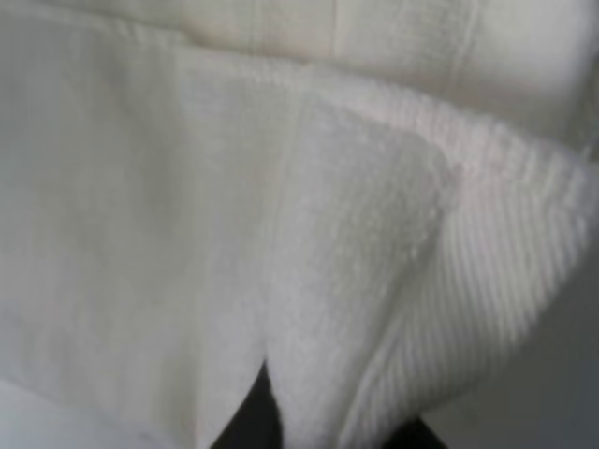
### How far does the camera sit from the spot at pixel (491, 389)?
Around 18.4 cm.

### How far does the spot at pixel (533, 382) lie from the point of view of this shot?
Around 17.9 cm.

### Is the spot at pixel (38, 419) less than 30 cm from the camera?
Yes.

